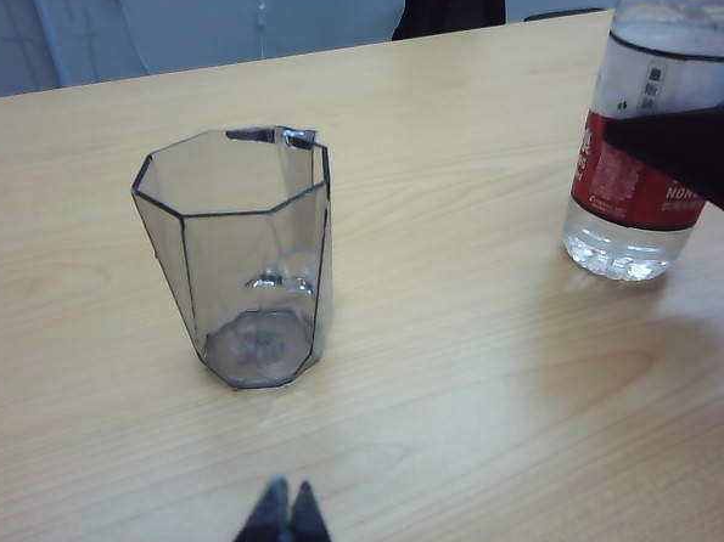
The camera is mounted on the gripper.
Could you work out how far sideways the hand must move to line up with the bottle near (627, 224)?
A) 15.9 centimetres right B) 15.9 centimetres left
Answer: A
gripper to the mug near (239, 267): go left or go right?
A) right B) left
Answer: B
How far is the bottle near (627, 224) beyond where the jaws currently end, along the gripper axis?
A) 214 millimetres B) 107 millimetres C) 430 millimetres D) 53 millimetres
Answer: A
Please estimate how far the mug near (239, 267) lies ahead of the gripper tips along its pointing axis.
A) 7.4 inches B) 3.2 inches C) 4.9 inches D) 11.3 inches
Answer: C
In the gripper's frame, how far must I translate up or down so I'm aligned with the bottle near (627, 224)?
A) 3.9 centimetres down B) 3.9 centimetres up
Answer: A
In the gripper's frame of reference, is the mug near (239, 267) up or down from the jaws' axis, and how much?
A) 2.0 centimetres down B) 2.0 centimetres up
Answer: A
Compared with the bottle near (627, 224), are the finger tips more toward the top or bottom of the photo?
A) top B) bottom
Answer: B
